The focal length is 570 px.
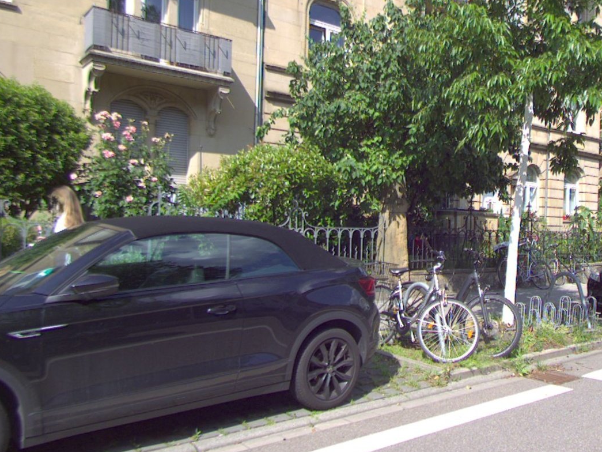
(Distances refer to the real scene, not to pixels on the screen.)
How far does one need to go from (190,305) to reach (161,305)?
23cm

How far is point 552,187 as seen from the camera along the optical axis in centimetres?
2298

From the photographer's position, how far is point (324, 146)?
11.6 metres

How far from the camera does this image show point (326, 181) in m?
10.2

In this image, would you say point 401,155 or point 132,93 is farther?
point 132,93

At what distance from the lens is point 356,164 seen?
10.4 m

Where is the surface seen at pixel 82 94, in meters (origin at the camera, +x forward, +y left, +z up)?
(13.53, 4.77, 2.80)

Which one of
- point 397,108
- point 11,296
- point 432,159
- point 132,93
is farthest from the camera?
point 132,93

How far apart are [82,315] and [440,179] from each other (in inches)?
346

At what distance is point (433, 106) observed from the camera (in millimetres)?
8454

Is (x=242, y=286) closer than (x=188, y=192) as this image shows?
Yes

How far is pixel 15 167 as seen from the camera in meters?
9.47

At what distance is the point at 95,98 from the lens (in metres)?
13.7

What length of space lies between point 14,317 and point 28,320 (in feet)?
0.27

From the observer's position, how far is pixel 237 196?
9564 mm

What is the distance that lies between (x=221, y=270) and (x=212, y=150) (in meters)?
9.84

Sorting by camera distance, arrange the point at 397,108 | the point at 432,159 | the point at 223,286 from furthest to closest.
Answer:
the point at 397,108 → the point at 432,159 → the point at 223,286

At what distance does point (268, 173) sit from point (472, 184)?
15.1 ft

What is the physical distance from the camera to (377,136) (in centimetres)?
1158

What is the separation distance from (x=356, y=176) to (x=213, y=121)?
6.05 metres

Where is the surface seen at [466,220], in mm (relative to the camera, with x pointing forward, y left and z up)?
(17495, -5202, 167)

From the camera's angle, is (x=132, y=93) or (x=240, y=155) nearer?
(x=240, y=155)

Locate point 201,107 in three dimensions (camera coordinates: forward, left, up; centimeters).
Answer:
(1502, 246, 289)
